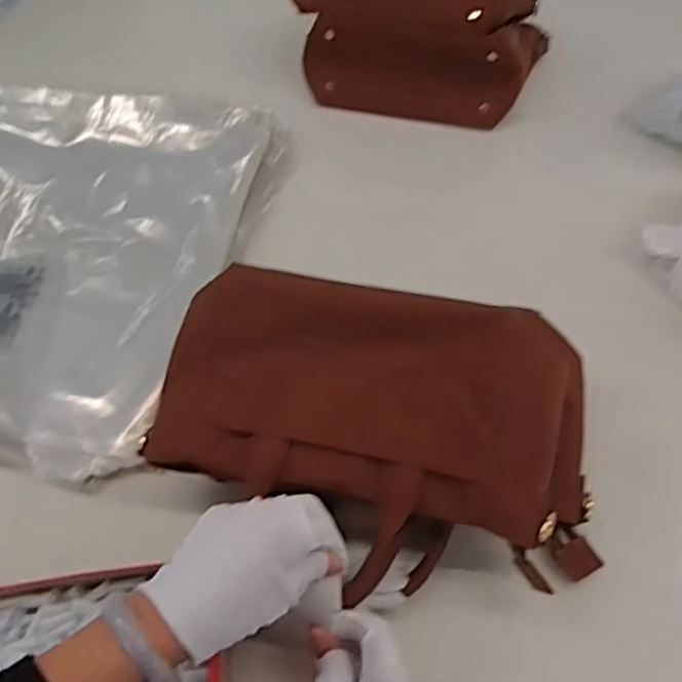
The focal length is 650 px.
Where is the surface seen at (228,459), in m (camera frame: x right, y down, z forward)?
(-0.086, 0.091, 0.498)

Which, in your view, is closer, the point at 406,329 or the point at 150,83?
the point at 406,329

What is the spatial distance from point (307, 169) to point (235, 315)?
1.033 ft

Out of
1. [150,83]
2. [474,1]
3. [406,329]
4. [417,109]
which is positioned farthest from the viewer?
[150,83]

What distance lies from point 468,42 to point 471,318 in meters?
0.422

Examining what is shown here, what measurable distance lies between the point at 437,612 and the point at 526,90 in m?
0.668

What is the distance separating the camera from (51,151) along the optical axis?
81.8cm

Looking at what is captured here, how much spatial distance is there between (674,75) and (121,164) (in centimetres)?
65.6

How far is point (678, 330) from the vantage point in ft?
2.032

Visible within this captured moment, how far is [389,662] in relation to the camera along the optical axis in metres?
0.426

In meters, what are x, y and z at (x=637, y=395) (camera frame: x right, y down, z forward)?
(0.274, 0.051, 0.602)

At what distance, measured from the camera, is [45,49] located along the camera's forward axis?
1003 mm

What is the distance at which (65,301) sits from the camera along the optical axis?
66.3 centimetres

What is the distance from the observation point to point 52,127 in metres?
0.815

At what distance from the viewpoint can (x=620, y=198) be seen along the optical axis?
2.384ft

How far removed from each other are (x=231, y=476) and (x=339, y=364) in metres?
0.118

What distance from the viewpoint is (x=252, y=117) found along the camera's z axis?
0.778 metres

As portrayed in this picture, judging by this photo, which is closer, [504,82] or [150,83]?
[504,82]

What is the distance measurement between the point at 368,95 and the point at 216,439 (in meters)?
0.503

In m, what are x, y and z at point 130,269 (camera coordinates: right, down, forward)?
(-0.223, -0.076, 0.692)

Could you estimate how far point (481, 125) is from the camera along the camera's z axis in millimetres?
801

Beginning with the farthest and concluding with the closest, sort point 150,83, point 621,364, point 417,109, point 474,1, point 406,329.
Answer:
1. point 150,83
2. point 417,109
3. point 474,1
4. point 621,364
5. point 406,329

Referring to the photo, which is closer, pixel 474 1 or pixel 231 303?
pixel 231 303
